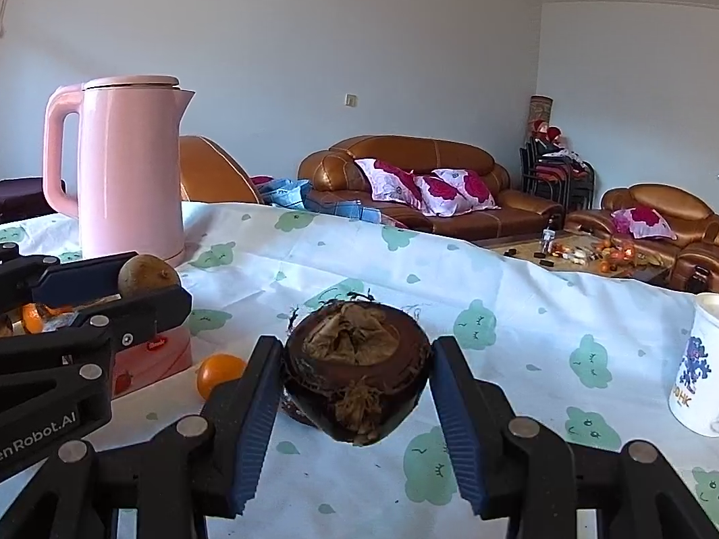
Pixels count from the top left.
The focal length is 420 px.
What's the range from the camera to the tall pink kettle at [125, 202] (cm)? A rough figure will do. 41 cm
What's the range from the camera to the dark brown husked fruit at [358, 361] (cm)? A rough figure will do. 11 cm
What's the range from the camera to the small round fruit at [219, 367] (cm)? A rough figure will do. 25 cm
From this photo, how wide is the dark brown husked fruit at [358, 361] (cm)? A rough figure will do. 4 cm
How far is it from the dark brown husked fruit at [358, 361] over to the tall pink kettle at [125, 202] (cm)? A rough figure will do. 41 cm
